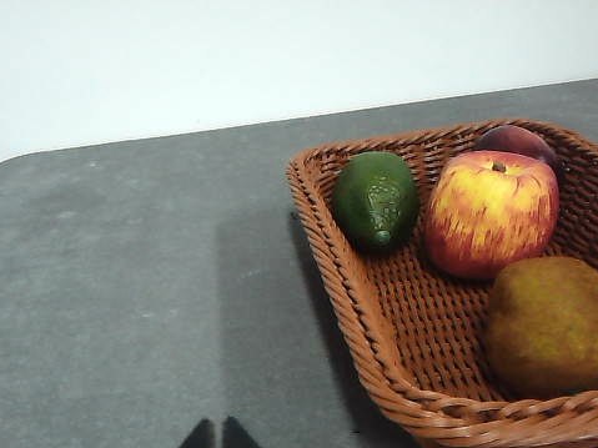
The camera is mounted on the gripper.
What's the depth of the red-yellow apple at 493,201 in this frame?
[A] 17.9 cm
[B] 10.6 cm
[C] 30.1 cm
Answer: [C]
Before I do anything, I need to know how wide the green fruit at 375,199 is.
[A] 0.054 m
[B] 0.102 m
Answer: [A]
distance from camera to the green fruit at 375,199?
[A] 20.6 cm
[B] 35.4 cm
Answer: [B]
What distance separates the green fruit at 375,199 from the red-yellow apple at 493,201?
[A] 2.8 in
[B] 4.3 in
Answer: [A]
